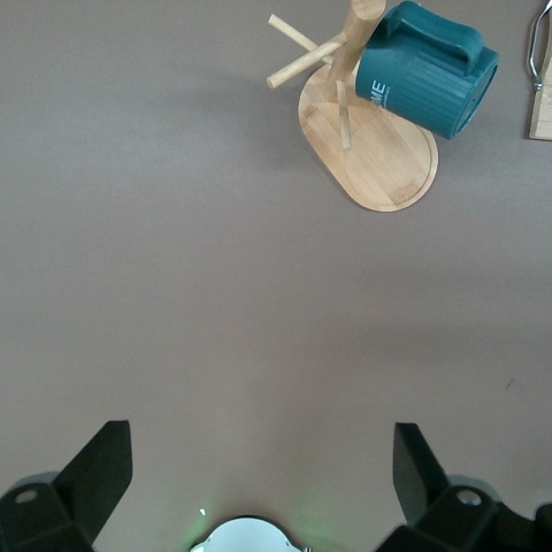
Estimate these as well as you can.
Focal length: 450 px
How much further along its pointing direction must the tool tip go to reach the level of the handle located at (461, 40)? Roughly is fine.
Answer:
around 19 cm
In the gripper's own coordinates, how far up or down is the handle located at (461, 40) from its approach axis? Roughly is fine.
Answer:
up 23 cm
